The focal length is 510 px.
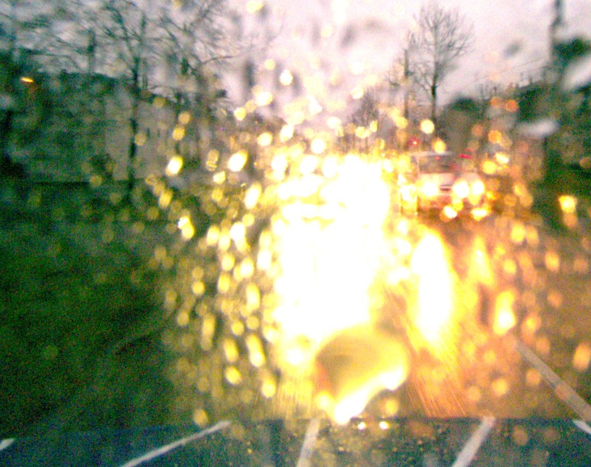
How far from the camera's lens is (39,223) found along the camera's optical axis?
1229 centimetres

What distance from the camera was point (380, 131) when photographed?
50.9 metres

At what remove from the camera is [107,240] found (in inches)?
415

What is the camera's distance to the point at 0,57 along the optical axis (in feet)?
66.6

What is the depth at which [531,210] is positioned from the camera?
1281cm

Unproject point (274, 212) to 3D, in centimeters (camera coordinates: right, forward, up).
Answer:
(-61, 1533, 68)

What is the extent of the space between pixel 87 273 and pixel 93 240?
2.96 m

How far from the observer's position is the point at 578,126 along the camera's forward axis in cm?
7304

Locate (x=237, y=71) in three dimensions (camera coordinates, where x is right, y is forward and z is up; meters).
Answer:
(-2.33, 20.16, 6.54)

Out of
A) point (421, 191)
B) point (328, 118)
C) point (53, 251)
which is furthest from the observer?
point (328, 118)

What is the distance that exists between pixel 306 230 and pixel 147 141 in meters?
25.0

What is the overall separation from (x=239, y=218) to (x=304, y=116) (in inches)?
146

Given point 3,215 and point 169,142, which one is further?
point 169,142

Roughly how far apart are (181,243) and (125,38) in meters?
8.84

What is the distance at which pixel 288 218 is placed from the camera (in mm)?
14523

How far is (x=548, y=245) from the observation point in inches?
348

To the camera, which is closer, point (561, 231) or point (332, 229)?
point (561, 231)

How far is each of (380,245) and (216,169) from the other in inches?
2032

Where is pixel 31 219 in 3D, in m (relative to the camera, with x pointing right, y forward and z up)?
(-6.67, 13.39, 0.42)

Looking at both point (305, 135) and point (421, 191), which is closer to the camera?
point (421, 191)

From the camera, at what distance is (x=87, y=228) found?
1194 cm

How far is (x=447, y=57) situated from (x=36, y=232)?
21013 mm

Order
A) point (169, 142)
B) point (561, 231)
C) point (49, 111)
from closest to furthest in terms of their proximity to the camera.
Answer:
1. point (561, 231)
2. point (49, 111)
3. point (169, 142)
